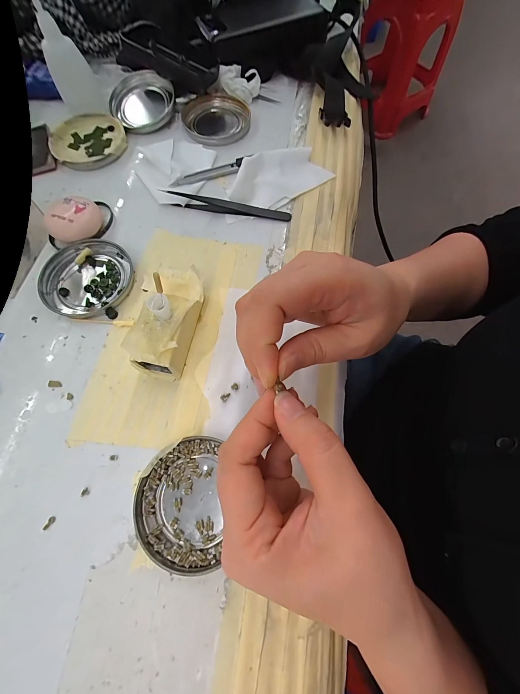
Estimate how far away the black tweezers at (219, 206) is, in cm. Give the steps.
Edge pixels: (166, 193), (290, 216)
Physical size across the view ≈ 12.6 cm
Size in the image = √((290 − 166)² + (216 − 193)²) = 126 px
Focal length ≈ 280 px
Distance = focal length × physical size ÷ size in the image = 280 × 12.6 ÷ 126 = 28.0 cm
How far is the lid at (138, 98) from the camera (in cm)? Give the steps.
Edge pixels: (108, 101), (175, 101)
Physical size across the view ≈ 7.7 cm
Size in the image = 175 − 108 = 67 px
Distance = focal length × physical size ÷ size in the image = 280 × 7.7 ÷ 67 = 32.2 cm
